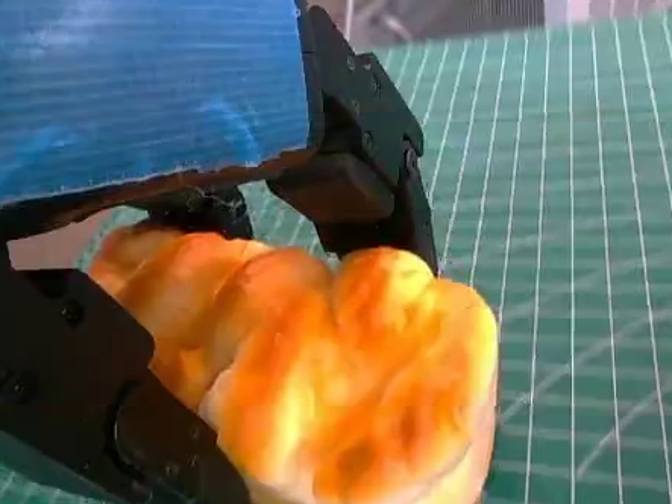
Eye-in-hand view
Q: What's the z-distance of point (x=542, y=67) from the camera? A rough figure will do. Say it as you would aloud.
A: Twenty-eight centimetres
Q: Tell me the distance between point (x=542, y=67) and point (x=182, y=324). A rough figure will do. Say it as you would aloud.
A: Twenty-two centimetres
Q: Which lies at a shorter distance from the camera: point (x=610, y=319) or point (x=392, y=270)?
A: Point (x=392, y=270)
